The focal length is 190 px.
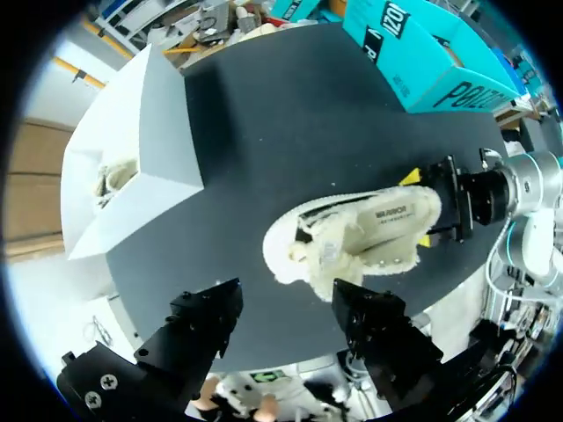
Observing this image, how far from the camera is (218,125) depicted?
0.916 ft

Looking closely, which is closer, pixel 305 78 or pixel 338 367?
pixel 305 78

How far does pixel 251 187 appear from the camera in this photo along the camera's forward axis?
27.6 centimetres

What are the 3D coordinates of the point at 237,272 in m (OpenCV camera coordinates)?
(-0.078, 0.090, 0.281)

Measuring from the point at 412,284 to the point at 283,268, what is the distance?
0.23m

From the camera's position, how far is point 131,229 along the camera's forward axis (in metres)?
0.27

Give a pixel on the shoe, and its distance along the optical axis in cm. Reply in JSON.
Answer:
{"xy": [361, 238], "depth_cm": 24.4}

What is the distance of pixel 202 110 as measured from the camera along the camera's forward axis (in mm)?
282

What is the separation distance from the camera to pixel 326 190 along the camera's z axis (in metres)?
0.27

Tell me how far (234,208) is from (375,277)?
0.25m

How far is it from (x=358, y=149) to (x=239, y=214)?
20.9 centimetres

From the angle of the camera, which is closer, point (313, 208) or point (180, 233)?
point (313, 208)

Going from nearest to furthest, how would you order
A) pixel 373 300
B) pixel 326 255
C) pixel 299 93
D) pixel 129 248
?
pixel 373 300
pixel 326 255
pixel 299 93
pixel 129 248

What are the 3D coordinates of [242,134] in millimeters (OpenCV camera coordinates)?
(-71, -133, 276)

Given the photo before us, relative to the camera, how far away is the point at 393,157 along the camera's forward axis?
10.04 inches

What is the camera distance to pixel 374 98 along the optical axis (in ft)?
0.83

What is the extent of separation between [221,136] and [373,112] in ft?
0.86

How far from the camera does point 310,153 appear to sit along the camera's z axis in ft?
0.88
